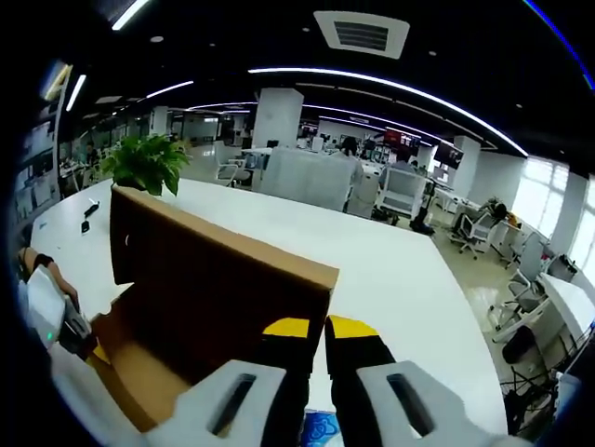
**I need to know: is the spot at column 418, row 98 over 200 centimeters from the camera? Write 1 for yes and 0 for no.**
1

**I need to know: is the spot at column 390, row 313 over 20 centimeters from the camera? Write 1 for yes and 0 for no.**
1

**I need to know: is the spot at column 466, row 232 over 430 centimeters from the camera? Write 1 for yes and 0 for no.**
0

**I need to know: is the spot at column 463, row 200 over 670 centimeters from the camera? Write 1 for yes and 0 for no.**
0

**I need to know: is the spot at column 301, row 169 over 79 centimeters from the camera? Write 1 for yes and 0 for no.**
1

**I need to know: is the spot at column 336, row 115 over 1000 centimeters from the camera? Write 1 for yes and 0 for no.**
0

